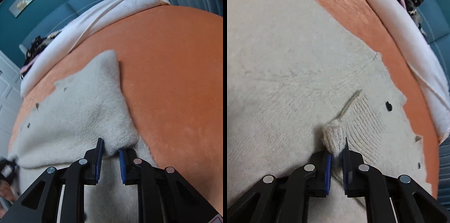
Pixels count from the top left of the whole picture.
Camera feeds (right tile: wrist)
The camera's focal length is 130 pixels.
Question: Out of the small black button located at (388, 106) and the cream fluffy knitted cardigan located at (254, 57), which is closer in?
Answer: The cream fluffy knitted cardigan, I think.

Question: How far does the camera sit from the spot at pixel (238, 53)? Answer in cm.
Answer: 6.6 centimeters from the camera.

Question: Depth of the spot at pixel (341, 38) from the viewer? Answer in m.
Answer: The camera is 0.164 meters from the spot at pixel (341, 38).

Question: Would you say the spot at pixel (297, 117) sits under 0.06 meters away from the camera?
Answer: no

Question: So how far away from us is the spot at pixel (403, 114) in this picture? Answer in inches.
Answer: About 10.4 inches from the camera.

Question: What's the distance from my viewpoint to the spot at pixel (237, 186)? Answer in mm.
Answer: 50 millimeters or so.

